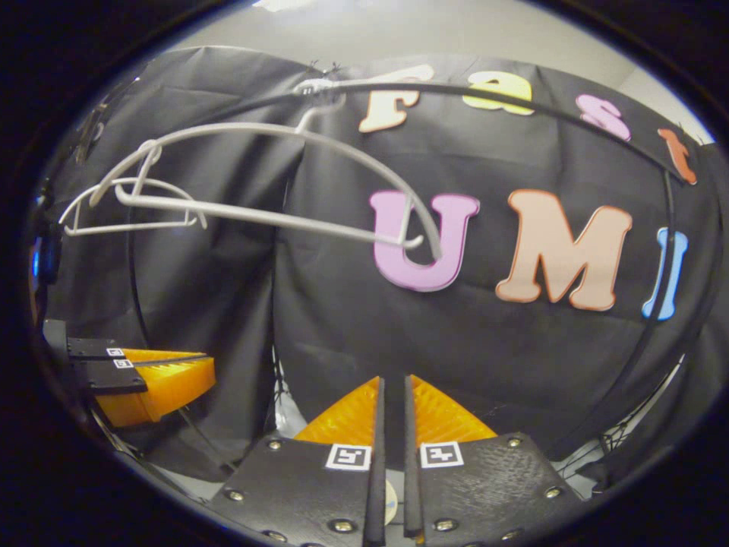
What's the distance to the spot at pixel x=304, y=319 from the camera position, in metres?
The camera is 0.773 metres from the spot at pixel x=304, y=319.

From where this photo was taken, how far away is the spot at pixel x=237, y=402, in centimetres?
The spot at pixel x=237, y=402 sits about 69.8 centimetres away.

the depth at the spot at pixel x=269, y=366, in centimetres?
82.2 centimetres from the camera.

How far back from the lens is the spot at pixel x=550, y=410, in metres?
Roughly 0.434 metres.

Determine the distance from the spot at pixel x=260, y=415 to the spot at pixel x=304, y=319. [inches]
It's about 22.1 inches.

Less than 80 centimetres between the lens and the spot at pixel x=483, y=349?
Yes.

